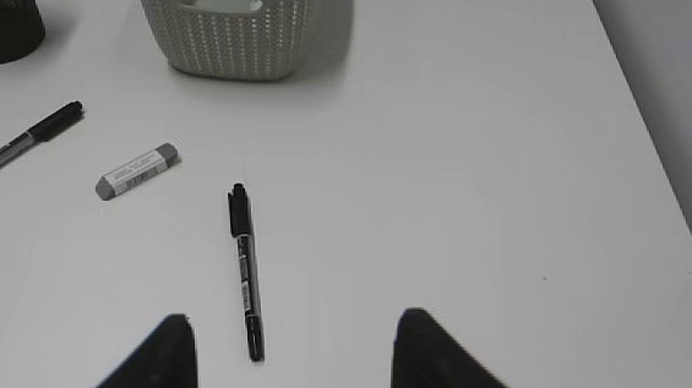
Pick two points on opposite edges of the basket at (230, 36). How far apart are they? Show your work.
Real size ≈ 13.8 cm
Edge pixels: (148, 22), (319, 22)
Apparent size = 319 − 148 = 171 px
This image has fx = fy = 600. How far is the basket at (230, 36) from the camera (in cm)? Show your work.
Distance from the camera = focal length × real size ÷ apparent size = 600 × 13.8 ÷ 171 = 48.4 cm
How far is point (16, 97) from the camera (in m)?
0.503
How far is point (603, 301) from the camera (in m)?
0.396
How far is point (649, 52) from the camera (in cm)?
54.3
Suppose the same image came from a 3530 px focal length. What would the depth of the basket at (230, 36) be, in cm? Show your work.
Distance from the camera = focal length × real size ÷ apparent size = 3530 × 13.8 ÷ 171 = 284.9 cm
